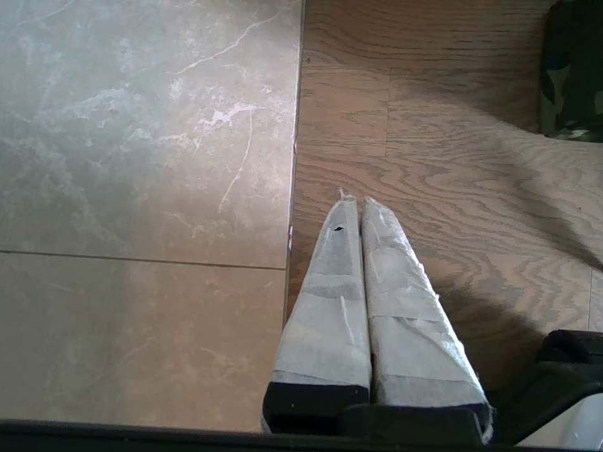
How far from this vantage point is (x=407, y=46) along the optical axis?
23.16 inches

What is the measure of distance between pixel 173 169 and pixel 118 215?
0.106m

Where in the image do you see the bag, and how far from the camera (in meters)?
(583, 75), 0.480 meters

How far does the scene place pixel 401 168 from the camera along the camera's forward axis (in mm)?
588

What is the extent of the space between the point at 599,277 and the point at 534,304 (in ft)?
0.341

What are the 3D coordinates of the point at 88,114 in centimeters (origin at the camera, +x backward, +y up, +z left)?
(-61.4, 16.5, 31.3)

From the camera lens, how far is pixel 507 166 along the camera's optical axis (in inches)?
22.75

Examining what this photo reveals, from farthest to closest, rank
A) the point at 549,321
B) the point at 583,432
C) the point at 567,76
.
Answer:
the point at 549,321
the point at 567,76
the point at 583,432

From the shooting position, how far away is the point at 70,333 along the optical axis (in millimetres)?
614

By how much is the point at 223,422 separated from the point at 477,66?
2.100 feet

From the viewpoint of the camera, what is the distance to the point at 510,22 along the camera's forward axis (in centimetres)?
57.9

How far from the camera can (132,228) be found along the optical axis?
605 mm

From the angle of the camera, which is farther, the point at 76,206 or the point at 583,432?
the point at 76,206

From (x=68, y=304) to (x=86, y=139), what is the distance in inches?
9.66

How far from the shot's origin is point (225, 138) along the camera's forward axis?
23.68 inches

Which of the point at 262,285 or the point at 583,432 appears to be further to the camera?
the point at 262,285

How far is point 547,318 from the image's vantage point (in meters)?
0.574

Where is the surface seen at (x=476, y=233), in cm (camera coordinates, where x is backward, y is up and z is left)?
(-58.1, -1.1, -25.8)
